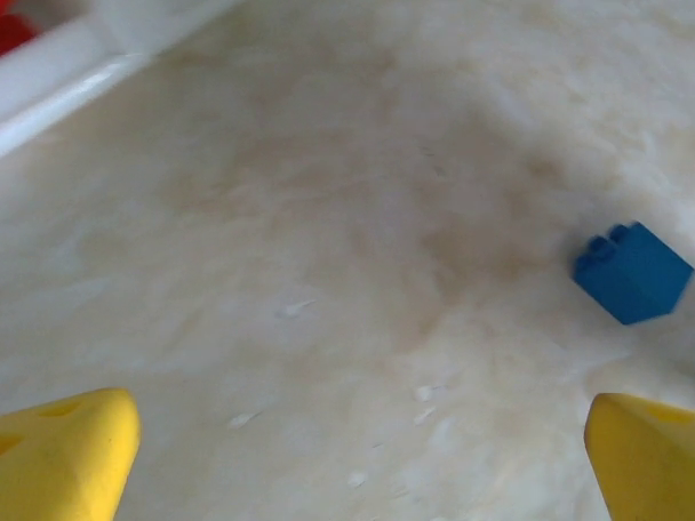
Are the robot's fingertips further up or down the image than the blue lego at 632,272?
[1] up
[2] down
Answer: [2]
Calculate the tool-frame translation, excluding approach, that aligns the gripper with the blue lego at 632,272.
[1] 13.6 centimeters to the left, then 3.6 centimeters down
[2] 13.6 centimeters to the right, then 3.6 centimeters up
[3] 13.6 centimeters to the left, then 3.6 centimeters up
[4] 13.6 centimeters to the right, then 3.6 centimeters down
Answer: [4]
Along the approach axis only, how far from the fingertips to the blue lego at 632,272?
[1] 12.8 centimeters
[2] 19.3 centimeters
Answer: [1]
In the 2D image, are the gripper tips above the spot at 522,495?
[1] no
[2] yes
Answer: [2]
